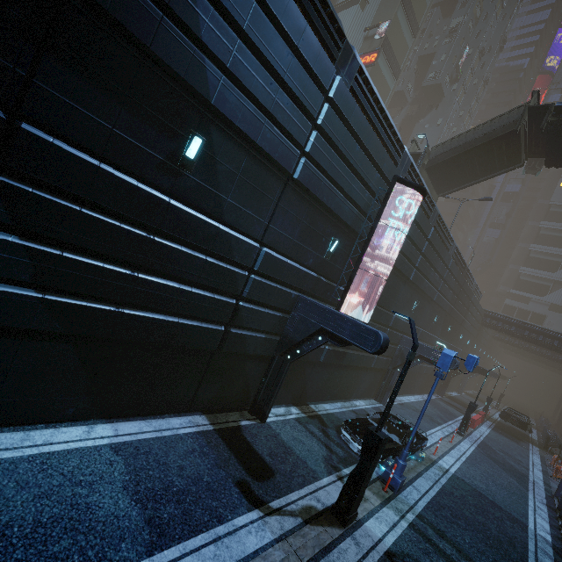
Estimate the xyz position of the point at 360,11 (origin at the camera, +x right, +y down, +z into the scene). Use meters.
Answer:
(9.49, -32.15, 33.56)

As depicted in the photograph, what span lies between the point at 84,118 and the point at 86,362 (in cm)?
524

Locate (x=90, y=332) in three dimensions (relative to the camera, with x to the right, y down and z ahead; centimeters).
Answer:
(-429, 115, 631)

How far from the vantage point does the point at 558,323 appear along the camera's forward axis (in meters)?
61.5

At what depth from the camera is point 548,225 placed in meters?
67.1

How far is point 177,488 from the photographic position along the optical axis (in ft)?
20.7

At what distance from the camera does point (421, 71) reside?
48.9 metres

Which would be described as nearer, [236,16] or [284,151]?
[236,16]

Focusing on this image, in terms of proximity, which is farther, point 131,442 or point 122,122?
point 131,442

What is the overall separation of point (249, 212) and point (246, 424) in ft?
23.9

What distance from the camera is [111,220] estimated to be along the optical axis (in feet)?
19.6

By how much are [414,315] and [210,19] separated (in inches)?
795

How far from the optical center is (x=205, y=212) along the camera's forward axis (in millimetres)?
7719

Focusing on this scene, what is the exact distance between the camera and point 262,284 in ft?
30.7

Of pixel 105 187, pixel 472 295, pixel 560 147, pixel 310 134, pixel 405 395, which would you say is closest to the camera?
pixel 105 187

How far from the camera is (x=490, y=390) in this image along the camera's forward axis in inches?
2832

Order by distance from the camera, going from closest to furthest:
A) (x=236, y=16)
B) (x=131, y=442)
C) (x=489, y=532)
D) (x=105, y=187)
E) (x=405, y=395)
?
(x=105, y=187)
(x=236, y=16)
(x=131, y=442)
(x=489, y=532)
(x=405, y=395)

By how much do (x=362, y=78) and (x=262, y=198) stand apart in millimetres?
6304

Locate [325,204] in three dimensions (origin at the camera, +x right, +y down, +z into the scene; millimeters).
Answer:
(1618, -2803, 10250)

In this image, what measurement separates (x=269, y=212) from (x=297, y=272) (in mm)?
2523

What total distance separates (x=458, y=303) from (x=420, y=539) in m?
23.8

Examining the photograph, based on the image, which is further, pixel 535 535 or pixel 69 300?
pixel 535 535

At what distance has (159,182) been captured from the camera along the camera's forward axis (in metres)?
6.54
